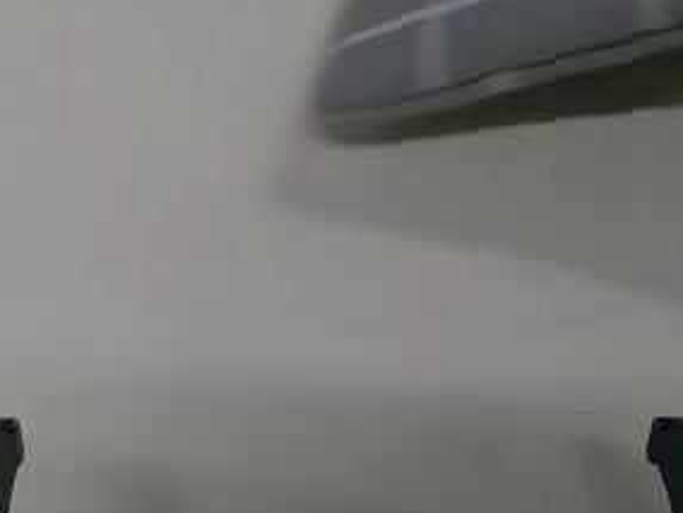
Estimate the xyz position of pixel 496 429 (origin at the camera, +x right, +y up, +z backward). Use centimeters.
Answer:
(2.0, -2.3, -12.5)

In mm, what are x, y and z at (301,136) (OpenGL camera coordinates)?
(-8, 22, -179)

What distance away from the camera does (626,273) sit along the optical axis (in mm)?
138

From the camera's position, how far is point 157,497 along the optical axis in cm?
13.1

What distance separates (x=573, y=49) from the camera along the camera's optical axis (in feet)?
0.523

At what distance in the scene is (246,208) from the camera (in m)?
0.172

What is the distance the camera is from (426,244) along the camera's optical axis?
15.4 cm

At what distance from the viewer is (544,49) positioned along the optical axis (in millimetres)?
163

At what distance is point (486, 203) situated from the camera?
0.509ft

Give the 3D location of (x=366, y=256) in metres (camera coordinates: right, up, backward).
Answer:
(0.004, 0.000, -0.157)

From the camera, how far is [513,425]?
12.5 cm

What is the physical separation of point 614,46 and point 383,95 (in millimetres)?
39

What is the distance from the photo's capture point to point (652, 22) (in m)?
0.155
